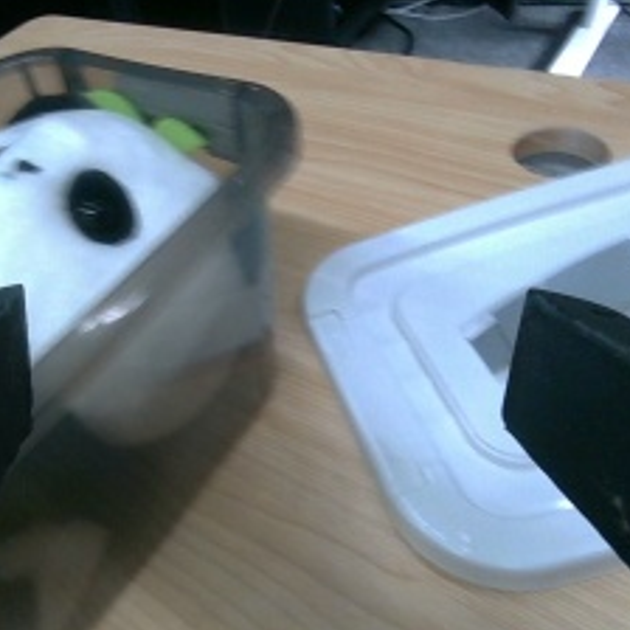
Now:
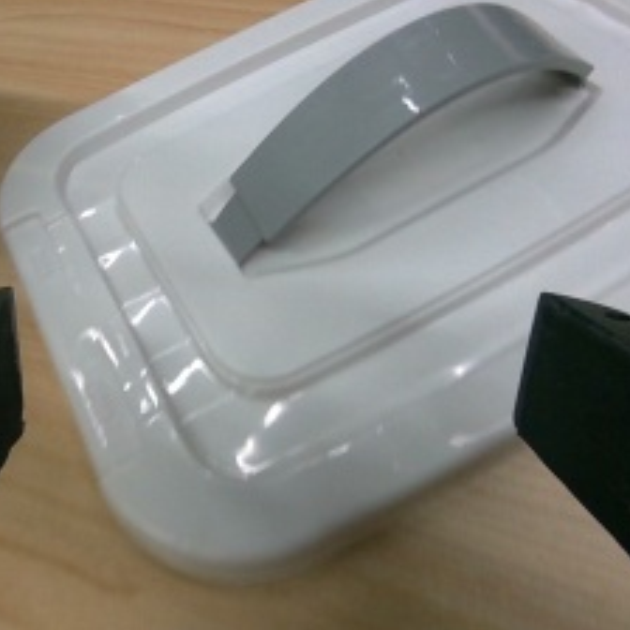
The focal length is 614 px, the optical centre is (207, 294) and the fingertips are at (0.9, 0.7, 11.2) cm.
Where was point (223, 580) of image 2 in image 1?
[480, 582]
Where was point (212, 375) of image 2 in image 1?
[472, 446]
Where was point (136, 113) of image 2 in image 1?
[408, 249]
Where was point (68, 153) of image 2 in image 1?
[355, 270]
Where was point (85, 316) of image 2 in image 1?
[375, 390]
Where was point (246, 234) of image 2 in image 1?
[499, 352]
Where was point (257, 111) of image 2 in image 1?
[505, 262]
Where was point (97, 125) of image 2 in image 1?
[376, 253]
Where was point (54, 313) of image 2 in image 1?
[351, 384]
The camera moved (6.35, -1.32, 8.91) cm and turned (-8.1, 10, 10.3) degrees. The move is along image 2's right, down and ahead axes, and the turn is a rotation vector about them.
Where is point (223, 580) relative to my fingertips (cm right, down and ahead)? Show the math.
Same point in image 1: (480, 582)
Lens distortion: small
Corrected for the turn = (480, 582) rotated by (8.1, -10, -10.3) degrees = (385, 431)
Parallax in x = 385 − 223 = 162 px
Pixels from centre = 385 − 207 = 178 px
Depth = (focal length × move right − pixels from centre × move ahead) / parallax = (614 × 6.35 − 178 × 8.91) / 162 = (3898.9 − 1585.98) / 162 = 2312.92 / 162 = 14.3 cm
Right of the camera = (x − centre x) × depth / focal length = (223 − 207) × 14.3 / 614 = 0.4 cm
Down from the camera = (y − centre y) × depth / focal length = (580 − 294) × 14.3 / 614 = 6.7 cm
From the fingertips = (right, down, depth) − fingertips = (0.4, 6.7, 14.3) − (0.9, 0.7, 11.2) = (-0.5, 6.0, 3.1) cm
Between the fingers? no
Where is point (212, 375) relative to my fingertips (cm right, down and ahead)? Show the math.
Same point in image 1: (472, 446)
Lens distortion: small
Corrected for the turn = (472, 446) rotated by (8.1, -10, -10.3) degrees = (363, 314)
Parallax in x = 363 − 212 = 151 px
Pixels from centre = 363 − 207 = 156 px
Depth = (focal length × move right − pixels from centre × move ahead) / parallax = (614 × 6.35 − 156 × 8.91) / 151 = (3898.9 − 1389.96) / 151 = 2508.94 / 151 = 16.6 cm
Right of the camera = (x − centre x) × depth / focal length = (212 − 207) × 16.6 / 614 = 0.1 cm
Down from the camera = (y − centre y) × depth / focal length = (375 − 294) × 16.6 / 614 = 2.2 cm
From the fingertips = (right, down, depth) − fingertips = (0.1, 2.2, 16.6) − (0.9, 0.7, 11.2) = (-0.8, 1.5, 5.4) cm
Between the fingers? no
